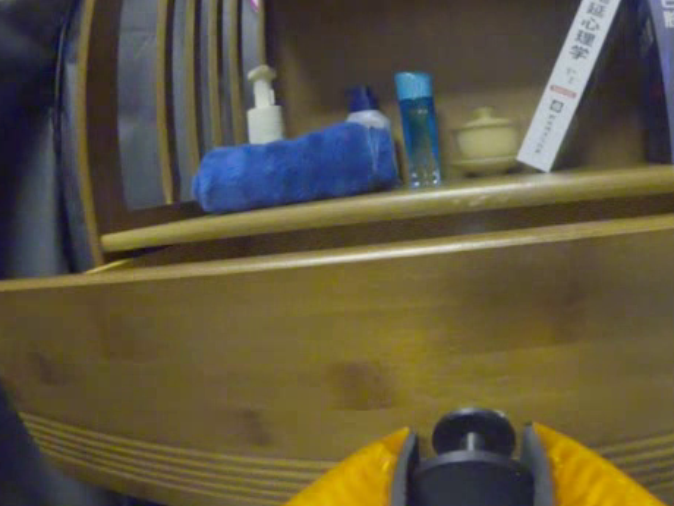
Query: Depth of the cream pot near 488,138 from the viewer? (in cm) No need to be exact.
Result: about 49 cm
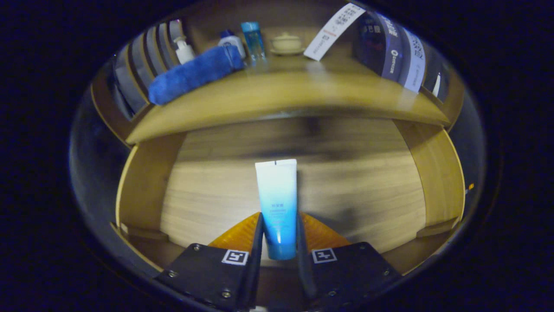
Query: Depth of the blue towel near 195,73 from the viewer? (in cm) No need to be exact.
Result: about 16 cm
